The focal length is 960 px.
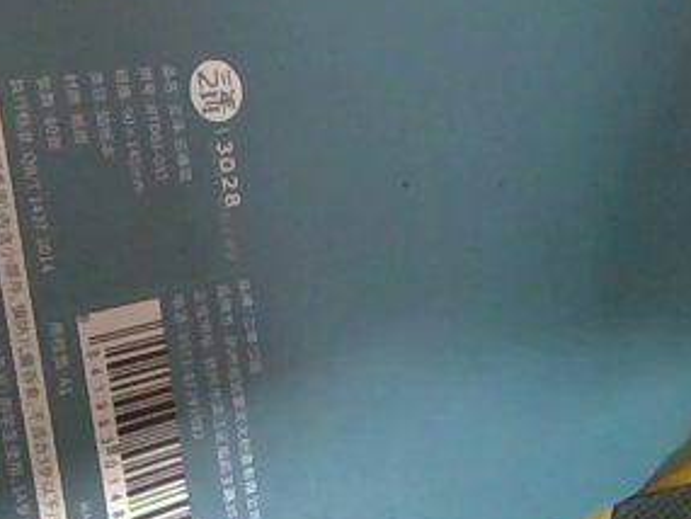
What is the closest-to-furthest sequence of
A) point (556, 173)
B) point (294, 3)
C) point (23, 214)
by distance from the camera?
1. point (23, 214)
2. point (294, 3)
3. point (556, 173)

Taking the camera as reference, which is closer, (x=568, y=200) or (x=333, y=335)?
(x=333, y=335)

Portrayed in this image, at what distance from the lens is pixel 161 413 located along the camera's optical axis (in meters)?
0.105

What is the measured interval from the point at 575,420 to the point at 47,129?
0.094 meters

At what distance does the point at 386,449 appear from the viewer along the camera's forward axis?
127mm

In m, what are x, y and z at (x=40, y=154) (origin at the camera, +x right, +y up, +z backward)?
(-0.031, 0.011, -0.095)

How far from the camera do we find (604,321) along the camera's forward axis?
6.21 inches

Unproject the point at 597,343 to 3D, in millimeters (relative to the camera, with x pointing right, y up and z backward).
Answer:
(38, -13, -156)

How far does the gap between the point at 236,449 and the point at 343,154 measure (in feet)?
0.127

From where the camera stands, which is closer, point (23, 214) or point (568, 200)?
point (23, 214)

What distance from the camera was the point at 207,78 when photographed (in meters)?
0.108

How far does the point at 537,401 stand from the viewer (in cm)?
14.7

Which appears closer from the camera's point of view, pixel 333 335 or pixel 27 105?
pixel 27 105

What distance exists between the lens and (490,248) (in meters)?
0.140

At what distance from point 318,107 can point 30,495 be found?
5.7 centimetres

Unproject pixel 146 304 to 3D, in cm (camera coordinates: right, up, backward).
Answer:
(-2.2, -0.5, -10.3)

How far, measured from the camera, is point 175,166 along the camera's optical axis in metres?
0.105

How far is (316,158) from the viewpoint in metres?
0.118

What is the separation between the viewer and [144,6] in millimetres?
102

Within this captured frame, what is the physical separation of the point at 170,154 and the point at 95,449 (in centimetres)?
3.3

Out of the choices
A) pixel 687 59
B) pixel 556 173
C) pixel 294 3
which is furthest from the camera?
pixel 687 59
